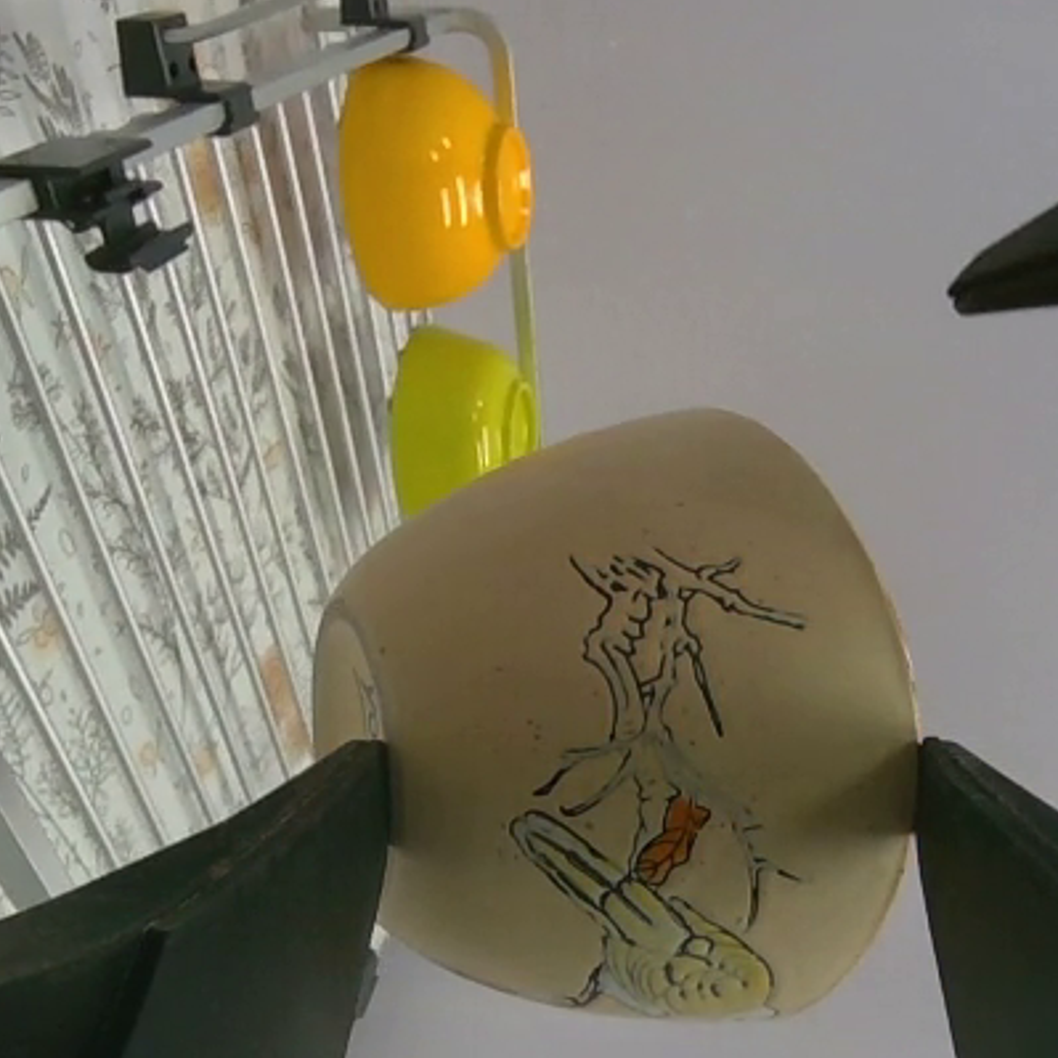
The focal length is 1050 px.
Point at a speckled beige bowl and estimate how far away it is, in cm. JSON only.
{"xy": [624, 661], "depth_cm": 14.1}
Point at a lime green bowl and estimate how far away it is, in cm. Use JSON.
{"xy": [465, 409], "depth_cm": 49.8}
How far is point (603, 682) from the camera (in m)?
0.14
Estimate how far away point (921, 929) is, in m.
0.74
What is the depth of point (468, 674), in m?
0.14
